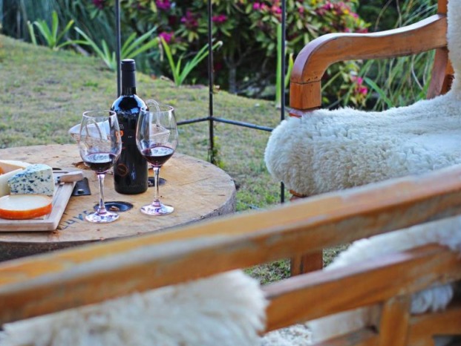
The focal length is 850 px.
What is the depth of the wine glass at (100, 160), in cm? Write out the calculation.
Edges: (100, 110), (100, 223)
Actual span ≈ 23.9 cm
Apparent span = 223 - 110 = 113 px
Depth = focal length × actual span / apparent span = 850 × 23.9 / 113 = 179.8 cm
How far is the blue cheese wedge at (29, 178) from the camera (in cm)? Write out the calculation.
Edges: (7, 182), (55, 182)
Actual span ≈ 10.7 cm
Apparent span = 55 - 7 = 48 px
Depth = focal length × actual span / apparent span = 850 × 10.7 / 48 = 189.5 cm
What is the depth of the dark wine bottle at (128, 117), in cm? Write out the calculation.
Edges: (127, 59), (130, 195)
Actual span ≈ 31.4 cm
Apparent span = √((130 - 127)² + (195 - 59)²) = 136 px
Depth = focal length × actual span / apparent span = 850 × 31.4 / 136 = 196.2 cm
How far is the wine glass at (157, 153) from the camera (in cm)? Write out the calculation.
Edges: (157, 101), (157, 215)
Actual span ≈ 24.9 cm
Apparent span = 215 - 101 = 114 px
Depth = focal length × actual span / apparent span = 850 × 24.9 / 114 = 185.7 cm
